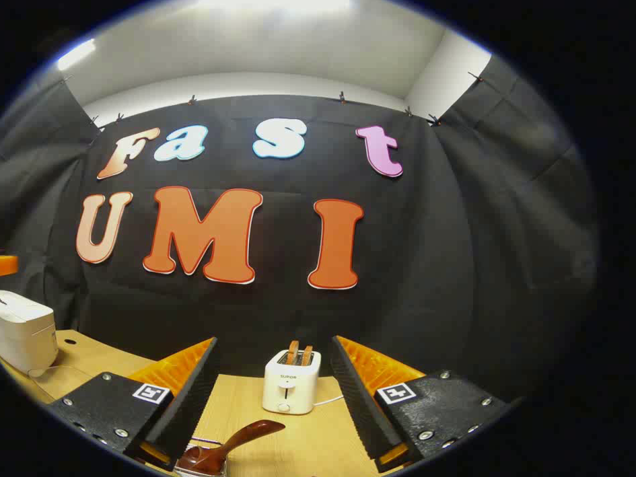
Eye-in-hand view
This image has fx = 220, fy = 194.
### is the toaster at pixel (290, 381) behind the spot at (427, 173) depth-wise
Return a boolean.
false

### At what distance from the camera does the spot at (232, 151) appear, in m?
Estimated at 0.674m.

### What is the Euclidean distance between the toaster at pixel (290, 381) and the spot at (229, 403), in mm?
About 202mm.

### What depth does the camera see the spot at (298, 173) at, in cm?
69.5cm from the camera.

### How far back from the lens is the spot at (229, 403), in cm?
It's roughly 35.0cm from the lens.

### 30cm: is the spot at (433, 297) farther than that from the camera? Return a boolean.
true

